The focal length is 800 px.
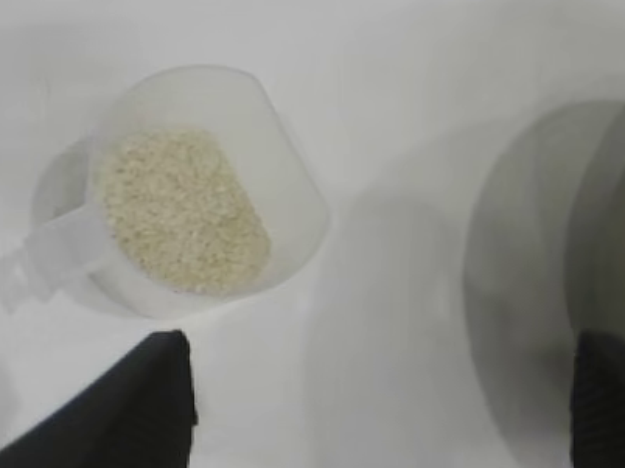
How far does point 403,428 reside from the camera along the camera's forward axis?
0.32 meters

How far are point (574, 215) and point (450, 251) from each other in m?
0.07

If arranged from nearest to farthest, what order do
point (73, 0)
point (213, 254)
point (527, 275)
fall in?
point (213, 254)
point (73, 0)
point (527, 275)

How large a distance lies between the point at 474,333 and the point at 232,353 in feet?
0.35

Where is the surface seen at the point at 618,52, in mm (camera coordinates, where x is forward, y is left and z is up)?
(417, -164, 98)

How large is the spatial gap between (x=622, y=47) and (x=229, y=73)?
264 mm

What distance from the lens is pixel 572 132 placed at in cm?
39.1

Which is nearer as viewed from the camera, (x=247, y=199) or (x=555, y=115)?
(x=247, y=199)

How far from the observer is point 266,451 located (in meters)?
0.30

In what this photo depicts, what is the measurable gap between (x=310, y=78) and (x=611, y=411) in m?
0.26

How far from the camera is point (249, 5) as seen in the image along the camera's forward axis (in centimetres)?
34.0

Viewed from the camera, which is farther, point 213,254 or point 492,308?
point 492,308

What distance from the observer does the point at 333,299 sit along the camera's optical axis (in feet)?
1.06

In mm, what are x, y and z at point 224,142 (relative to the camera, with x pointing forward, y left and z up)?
(276, 30, 31)

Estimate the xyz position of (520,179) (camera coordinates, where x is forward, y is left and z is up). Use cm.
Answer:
(37.2, -9.8, 2.6)

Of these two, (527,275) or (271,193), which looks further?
(527,275)

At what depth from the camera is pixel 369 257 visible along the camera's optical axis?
13.11 inches

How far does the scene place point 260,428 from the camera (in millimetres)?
299

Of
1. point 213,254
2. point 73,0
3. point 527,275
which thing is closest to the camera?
point 213,254

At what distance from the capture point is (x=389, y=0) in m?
0.37

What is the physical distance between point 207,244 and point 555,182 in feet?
0.63

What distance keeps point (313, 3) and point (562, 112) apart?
0.14m

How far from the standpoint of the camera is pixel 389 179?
34.6 centimetres
